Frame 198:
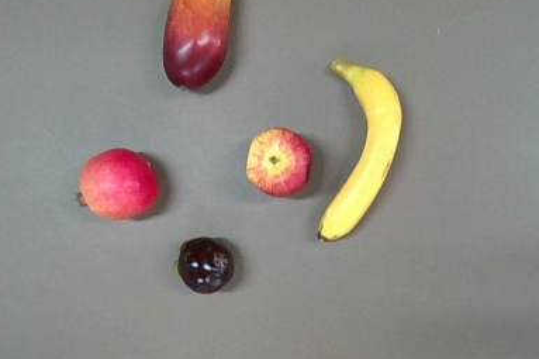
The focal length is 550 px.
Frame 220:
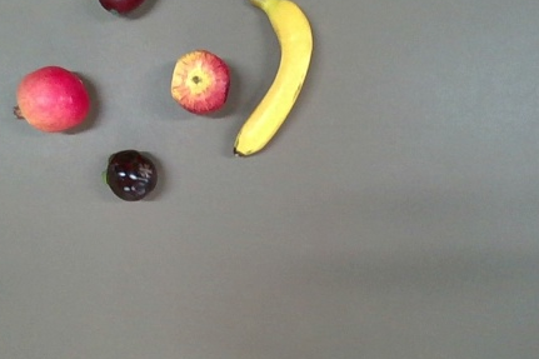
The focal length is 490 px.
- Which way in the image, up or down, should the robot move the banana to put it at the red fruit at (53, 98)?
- down
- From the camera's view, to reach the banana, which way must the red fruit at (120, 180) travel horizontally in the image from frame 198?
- right
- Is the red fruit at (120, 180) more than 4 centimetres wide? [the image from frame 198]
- yes
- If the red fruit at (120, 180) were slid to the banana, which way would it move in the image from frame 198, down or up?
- up
